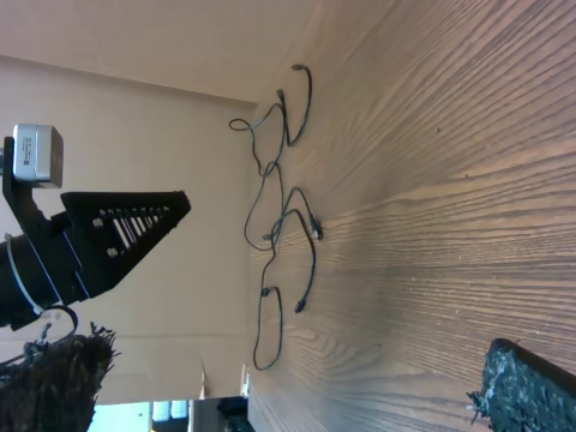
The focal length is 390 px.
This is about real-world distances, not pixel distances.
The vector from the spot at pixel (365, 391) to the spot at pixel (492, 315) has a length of 8.3 inches.
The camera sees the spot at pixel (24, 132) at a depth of 10.8 inches.
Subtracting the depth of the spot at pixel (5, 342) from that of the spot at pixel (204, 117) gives 9.7 inches.
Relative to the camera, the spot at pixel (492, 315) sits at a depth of 10.8 inches.
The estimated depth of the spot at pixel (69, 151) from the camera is 36.6 inches.
